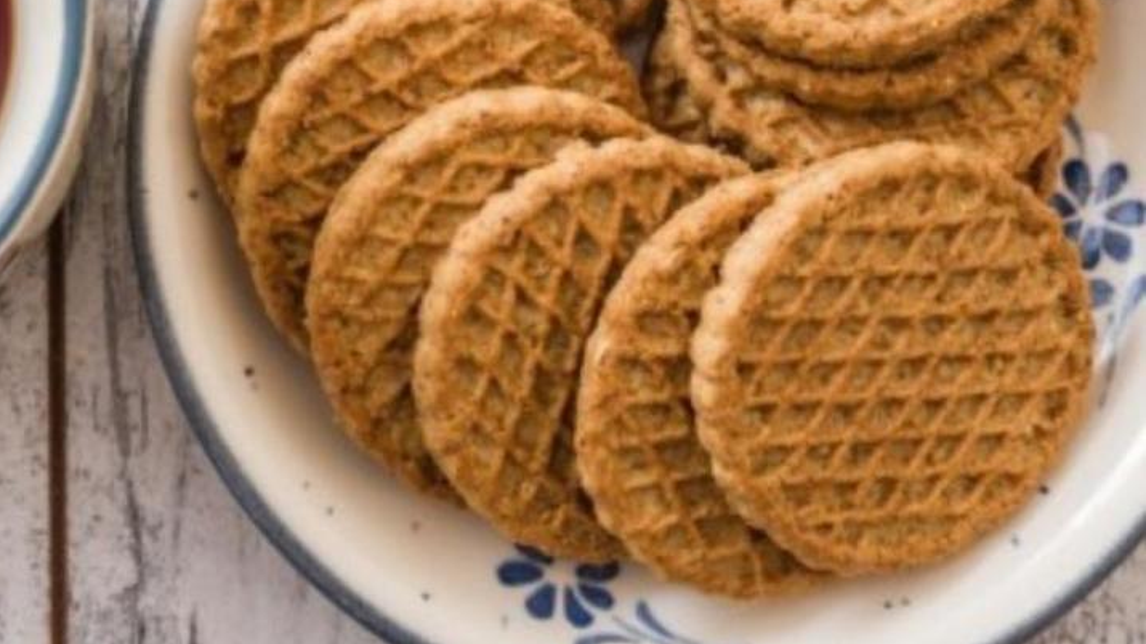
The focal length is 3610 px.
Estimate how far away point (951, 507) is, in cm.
48.0
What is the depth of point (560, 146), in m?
0.471
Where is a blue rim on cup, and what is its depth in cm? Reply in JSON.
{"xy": [5, 213], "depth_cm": 44.5}
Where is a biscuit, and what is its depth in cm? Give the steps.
Location: (890, 358)
Edges: (789, 548), (992, 165)
Size in the image = √((992 - 789)² + (548 - 165)²) = 433 px
Physical size ≈ 5.7 cm
Depth = focal length × physical size / size in the image = 3610 × 5.7 / 433 = 47.5 cm
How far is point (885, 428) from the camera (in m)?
0.476
